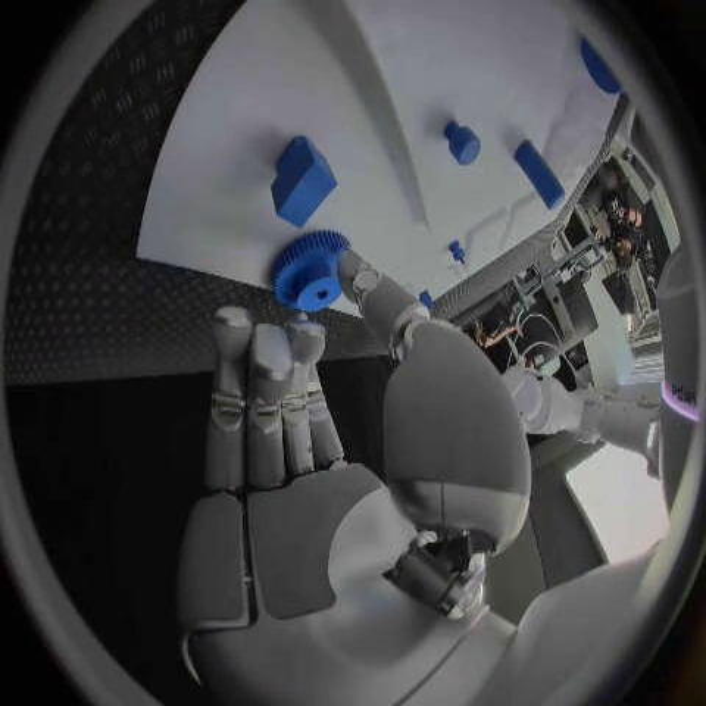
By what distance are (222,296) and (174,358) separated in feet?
0.29

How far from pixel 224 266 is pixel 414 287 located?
23.0 cm

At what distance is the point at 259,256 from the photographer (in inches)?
4.29

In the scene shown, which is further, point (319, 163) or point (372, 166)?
point (372, 166)

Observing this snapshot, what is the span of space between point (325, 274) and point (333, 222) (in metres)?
0.03

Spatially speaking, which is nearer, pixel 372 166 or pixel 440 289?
pixel 372 166

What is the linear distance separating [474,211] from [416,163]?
0.10 meters

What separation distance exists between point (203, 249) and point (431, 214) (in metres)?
0.15

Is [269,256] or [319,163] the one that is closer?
[319,163]

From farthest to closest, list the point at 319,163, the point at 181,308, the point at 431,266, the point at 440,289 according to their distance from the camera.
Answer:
the point at 440,289
the point at 431,266
the point at 181,308
the point at 319,163

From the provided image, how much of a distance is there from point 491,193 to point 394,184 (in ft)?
0.35

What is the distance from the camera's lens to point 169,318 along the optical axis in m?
0.11

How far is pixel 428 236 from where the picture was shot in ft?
0.53

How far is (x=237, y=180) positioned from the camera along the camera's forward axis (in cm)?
6.5

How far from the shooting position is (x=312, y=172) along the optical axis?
54mm

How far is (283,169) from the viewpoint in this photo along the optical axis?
6.2 cm

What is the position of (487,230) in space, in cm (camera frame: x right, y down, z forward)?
(15.4, -10.8, 17.1)

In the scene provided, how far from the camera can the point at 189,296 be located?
0.11 meters

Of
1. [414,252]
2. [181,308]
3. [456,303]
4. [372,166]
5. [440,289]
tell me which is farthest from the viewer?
[456,303]

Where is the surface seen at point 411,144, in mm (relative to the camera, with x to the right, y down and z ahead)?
(30, -77, 70)

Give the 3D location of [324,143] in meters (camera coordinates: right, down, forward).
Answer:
(-0.010, -0.073, 0.068)

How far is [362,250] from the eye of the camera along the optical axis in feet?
0.48

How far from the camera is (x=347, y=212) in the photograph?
10.8 centimetres
